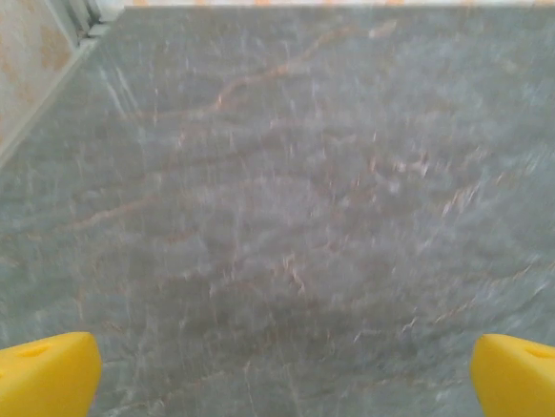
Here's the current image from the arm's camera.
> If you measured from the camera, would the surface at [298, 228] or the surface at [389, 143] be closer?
The surface at [298, 228] is nearer the lens.
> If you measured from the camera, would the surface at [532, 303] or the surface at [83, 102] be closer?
The surface at [532, 303] is nearer the lens.
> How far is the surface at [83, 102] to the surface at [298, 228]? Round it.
Approximately 22 centimetres.
